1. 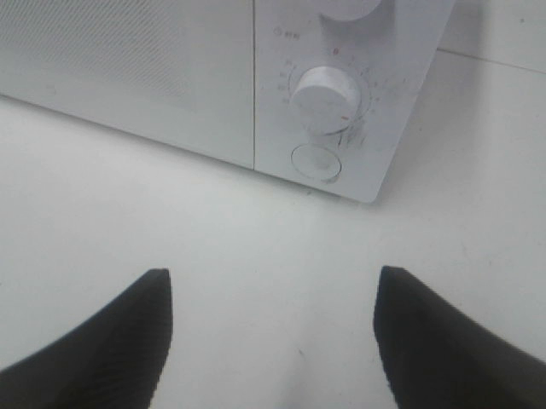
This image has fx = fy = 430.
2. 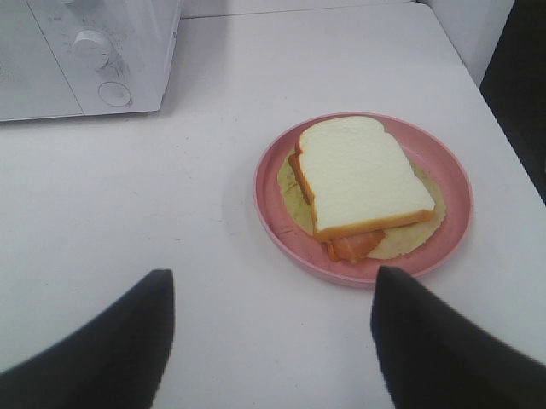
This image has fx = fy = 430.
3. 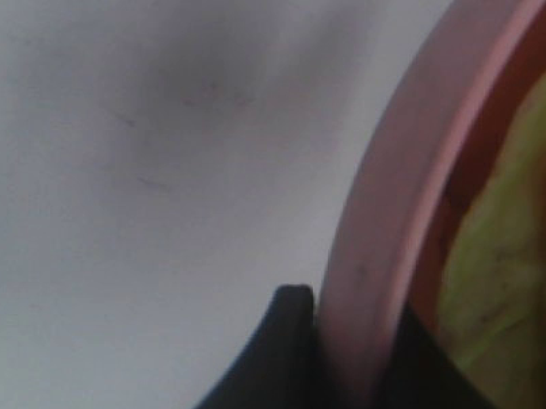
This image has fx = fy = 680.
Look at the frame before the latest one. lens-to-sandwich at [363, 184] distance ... 15 inches
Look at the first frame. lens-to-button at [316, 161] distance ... 12 inches
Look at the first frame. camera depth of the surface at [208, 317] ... 11 inches
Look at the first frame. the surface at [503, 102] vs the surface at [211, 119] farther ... the surface at [503, 102]
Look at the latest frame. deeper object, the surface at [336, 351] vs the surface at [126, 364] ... the surface at [126, 364]
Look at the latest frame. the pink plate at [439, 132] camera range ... 3 inches
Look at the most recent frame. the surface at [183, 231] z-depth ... 10 inches
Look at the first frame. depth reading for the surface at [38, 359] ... 3 inches
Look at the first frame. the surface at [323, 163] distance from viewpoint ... 12 inches
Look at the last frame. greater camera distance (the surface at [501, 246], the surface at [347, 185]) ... the surface at [347, 185]
